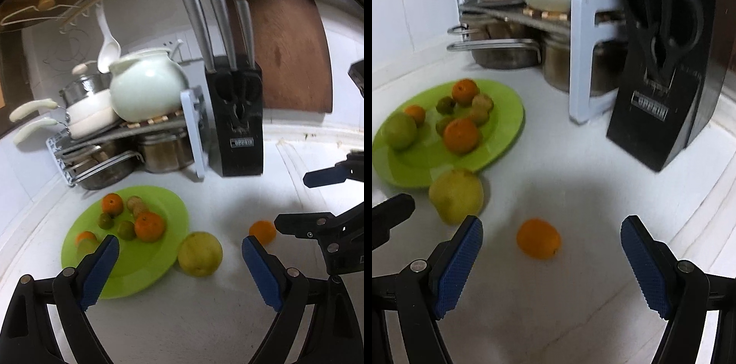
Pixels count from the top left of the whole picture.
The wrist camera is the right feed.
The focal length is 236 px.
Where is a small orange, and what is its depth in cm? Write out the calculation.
Position in the image: (538, 238)
Opposite edges: (519, 226), (557, 252)
Size in the image = √((557 − 519)² + (252 − 226)²) = 46 px
True size ≈ 3.6 cm
Distance = focal length × true size ÷ size in the image = 236 × 3.6 ÷ 46 = 18.5 cm
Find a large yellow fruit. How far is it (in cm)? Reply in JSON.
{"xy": [456, 195], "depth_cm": 18.1}
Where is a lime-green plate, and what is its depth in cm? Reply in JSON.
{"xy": [503, 128], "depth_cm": 28.3}
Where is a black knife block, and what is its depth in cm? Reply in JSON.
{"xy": [639, 130], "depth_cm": 24.1}
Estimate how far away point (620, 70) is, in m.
0.319
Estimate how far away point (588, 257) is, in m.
0.185
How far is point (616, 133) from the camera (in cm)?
27.0
